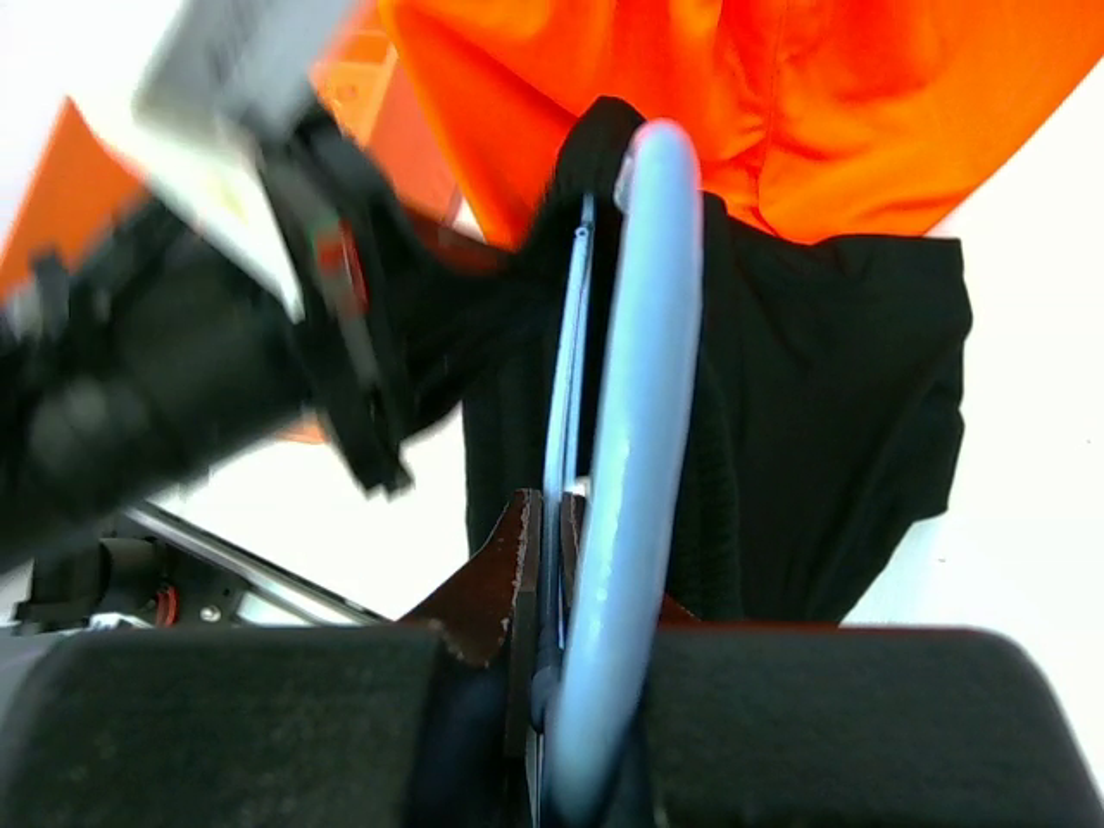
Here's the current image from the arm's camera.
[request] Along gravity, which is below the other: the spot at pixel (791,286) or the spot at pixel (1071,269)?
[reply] the spot at pixel (1071,269)
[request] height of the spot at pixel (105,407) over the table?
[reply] 39.2 cm
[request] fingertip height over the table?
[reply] 35.9 cm
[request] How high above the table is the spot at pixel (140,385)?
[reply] 38.9 cm
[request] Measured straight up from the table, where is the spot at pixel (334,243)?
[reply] 39.5 cm
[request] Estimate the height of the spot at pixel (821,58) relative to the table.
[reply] 15.3 cm
